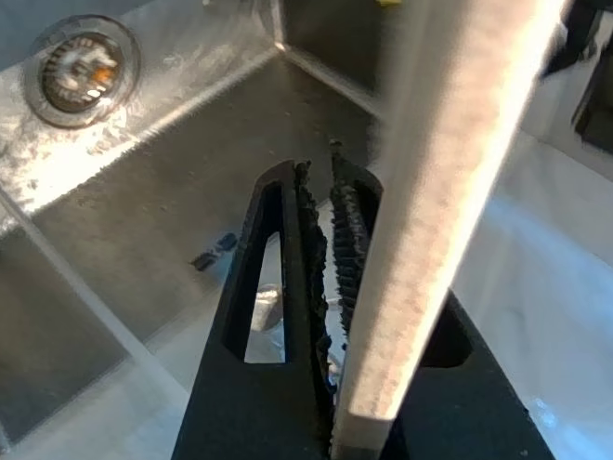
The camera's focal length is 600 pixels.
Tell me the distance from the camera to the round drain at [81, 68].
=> Roughly 21.7 inches.
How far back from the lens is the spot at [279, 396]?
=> Roughly 3.2 inches.
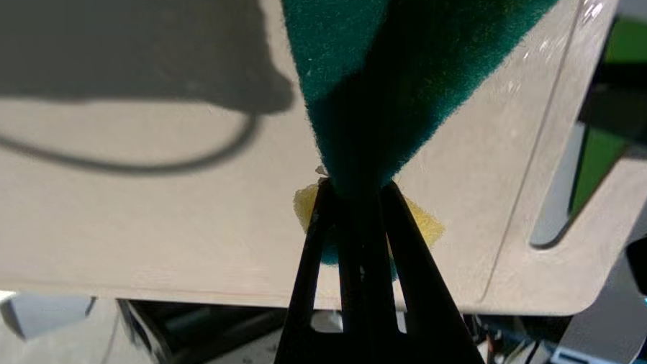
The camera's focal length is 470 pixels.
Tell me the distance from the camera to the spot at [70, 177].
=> Roughly 8.9 inches.
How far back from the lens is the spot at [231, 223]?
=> Roughly 9.5 inches.
